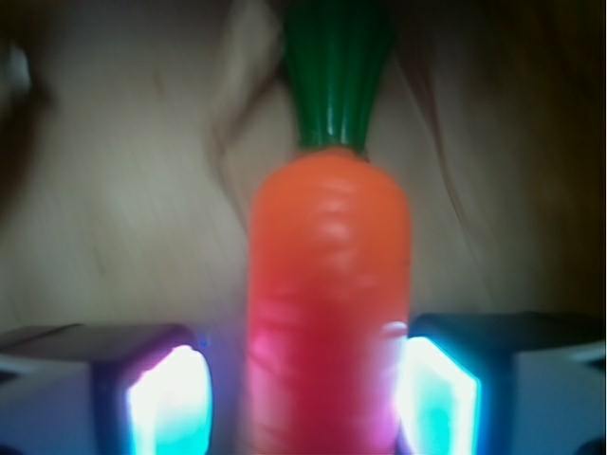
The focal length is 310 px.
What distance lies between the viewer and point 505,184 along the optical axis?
0.091 meters

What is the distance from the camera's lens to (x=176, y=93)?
0.298 feet

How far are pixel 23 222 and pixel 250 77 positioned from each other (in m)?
0.080

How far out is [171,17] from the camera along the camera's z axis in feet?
0.294

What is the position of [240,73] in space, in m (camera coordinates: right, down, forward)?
(-0.014, -0.046, 0.090)

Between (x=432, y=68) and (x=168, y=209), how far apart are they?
0.090 m

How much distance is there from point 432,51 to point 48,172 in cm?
12.1

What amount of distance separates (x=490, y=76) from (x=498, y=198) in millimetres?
38

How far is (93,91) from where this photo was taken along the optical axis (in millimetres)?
89

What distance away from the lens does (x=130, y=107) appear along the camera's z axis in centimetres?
9.0

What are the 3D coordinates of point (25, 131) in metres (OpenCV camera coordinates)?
(-0.080, -0.031, 0.088)

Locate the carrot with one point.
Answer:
[327, 283]

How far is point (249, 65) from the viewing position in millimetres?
90

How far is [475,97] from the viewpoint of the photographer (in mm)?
91

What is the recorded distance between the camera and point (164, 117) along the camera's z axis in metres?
0.090
